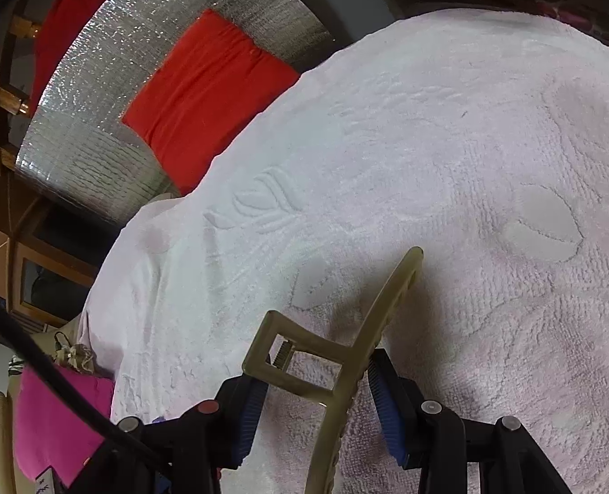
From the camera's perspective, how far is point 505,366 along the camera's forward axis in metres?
0.09

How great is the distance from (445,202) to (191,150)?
59.9 centimetres

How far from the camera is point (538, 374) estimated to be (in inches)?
3.05

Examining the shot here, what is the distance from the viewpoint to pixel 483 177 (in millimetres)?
138

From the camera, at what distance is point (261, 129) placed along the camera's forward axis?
409 mm

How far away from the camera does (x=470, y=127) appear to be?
0.16 m

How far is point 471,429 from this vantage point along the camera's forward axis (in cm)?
5.9

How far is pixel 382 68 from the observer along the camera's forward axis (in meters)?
0.27

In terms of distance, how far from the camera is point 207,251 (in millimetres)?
321

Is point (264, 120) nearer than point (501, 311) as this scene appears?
No

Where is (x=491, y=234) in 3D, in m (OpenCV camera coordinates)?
(0.098, -0.010, 0.122)

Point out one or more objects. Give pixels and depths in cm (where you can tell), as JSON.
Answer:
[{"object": "towel", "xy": [491, 145], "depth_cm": 14.2}, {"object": "silver foil sheet", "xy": [93, 104]}, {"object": "magenta cloth", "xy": [55, 420]}]

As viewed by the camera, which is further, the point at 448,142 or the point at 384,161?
the point at 384,161

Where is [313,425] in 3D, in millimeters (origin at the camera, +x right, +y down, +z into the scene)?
(5, 100, 133)

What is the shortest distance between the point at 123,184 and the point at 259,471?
3.205ft

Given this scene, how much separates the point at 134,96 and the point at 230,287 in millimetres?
764

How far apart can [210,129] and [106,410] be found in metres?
0.68

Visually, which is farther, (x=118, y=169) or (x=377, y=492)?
(x=118, y=169)
